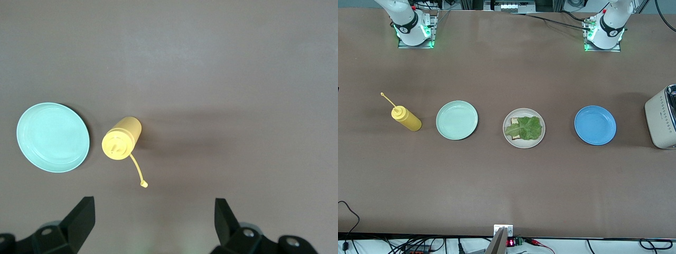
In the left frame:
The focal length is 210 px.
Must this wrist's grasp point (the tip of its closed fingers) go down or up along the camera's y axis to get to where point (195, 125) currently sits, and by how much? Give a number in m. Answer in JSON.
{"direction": "up", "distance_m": 0.067}

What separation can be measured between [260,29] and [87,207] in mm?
556

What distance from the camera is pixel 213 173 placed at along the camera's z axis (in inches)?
23.63

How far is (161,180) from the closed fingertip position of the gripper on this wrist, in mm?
453

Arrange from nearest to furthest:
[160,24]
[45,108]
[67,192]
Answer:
[160,24]
[45,108]
[67,192]

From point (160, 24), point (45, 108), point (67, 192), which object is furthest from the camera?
point (67, 192)

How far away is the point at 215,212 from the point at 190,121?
1.406ft

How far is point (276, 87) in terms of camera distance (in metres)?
0.54

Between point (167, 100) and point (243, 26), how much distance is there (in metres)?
0.27

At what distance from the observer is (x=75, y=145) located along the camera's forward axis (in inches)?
22.62

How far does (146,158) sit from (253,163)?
311mm

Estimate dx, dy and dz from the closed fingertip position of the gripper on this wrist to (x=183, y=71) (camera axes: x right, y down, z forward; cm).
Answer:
(4.4, -20.6, 37.1)

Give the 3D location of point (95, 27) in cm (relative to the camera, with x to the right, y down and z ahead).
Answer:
(-18.9, -25.4, 51.2)

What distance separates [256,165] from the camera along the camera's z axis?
593mm

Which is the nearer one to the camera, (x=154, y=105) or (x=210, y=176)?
(x=154, y=105)

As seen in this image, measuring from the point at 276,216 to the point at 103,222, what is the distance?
54.1 centimetres

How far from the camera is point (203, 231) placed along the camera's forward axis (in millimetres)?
646

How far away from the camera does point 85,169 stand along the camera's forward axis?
0.60m

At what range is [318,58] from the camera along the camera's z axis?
1.720 feet

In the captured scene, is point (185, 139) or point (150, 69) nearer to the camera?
point (150, 69)

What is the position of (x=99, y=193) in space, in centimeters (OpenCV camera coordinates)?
(-21.6, 19.9, 61.9)

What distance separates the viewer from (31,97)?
1.818ft

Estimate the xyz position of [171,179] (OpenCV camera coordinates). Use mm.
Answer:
(5, 153, 606)

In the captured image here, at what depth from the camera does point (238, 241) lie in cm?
9.8

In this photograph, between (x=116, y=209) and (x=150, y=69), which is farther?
(x=116, y=209)

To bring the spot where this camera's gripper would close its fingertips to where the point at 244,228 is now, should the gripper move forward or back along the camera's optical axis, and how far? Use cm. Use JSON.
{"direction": "back", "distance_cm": 5.7}

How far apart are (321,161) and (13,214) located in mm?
955
